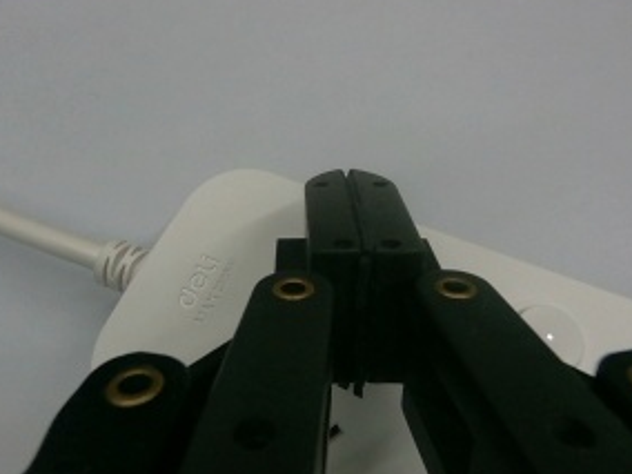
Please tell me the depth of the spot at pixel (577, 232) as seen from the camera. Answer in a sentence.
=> The spot at pixel (577, 232) is at a depth of 151 mm.
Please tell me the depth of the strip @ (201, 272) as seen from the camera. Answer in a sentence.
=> The strip @ (201, 272) is at a depth of 109 mm.
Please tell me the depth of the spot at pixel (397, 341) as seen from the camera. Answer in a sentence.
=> The spot at pixel (397, 341) is at a depth of 85 mm.
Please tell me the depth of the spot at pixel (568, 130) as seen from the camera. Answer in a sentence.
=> The spot at pixel (568, 130) is at a depth of 170 mm.
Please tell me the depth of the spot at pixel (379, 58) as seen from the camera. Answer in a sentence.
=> The spot at pixel (379, 58) is at a depth of 188 mm.
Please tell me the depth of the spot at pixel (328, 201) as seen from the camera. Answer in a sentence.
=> The spot at pixel (328, 201) is at a depth of 98 mm.
